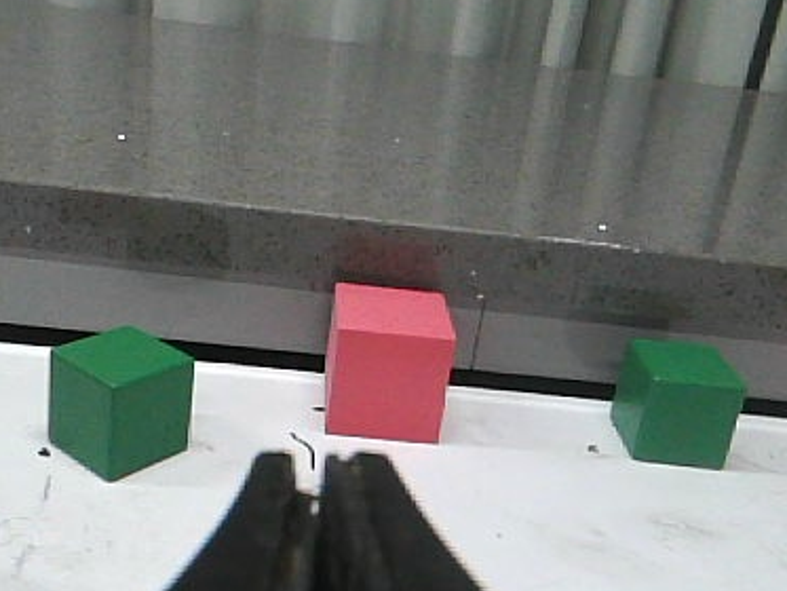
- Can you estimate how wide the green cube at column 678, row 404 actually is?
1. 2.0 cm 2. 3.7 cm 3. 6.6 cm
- 3
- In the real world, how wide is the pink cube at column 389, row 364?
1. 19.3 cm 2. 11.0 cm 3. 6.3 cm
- 3
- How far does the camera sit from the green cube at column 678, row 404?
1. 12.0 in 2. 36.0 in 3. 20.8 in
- 3
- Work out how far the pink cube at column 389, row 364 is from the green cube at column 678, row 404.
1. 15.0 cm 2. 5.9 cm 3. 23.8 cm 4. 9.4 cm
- 1
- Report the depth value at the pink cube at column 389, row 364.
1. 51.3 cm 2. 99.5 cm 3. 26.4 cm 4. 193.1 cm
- 1
